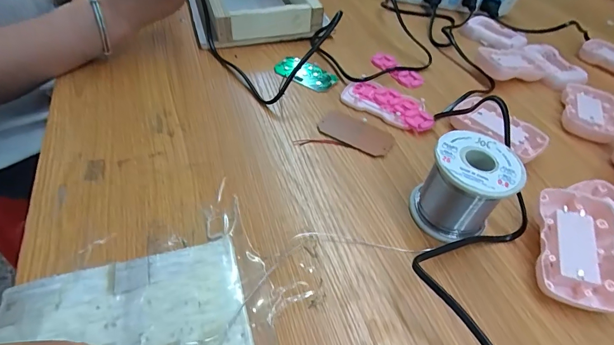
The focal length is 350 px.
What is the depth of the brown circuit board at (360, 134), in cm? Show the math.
Endpoints: (322, 117), (391, 148)
Physical size ≈ 7.7 cm
Size in pixels = √((391 − 322)² + (148 − 117)²) = 76 px
Distance = focal length × physical size ÷ size in pixels = 350 × 7.7 ÷ 76 = 35.5 cm
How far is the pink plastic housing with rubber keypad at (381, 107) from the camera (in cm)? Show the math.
Endpoints: (345, 88), (434, 124)
Physical size ≈ 10.5 cm
Size in pixels = √((434 − 345)² + (124 − 88)²) = 96 px
Distance = focal length × physical size ÷ size in pixels = 350 × 10.5 ÷ 96 = 38.3 cm
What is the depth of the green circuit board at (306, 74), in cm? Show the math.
Endpoints: (279, 61), (333, 85)
Physical size ≈ 7.0 cm
Size in pixels = √((333 − 279)² + (85 − 61)²) = 59 px
Distance = focal length × physical size ÷ size in pixels = 350 × 7.0 ÷ 59 = 41.5 cm
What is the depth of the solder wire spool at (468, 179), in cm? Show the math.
Endpoints: (493, 138), (441, 241)
Physical size ≈ 9.0 cm
Size in pixels = √((493 − 441)² + (241 − 138)²) = 115 px
Distance = focal length × physical size ÷ size in pixels = 350 × 9.0 ÷ 115 = 27.4 cm
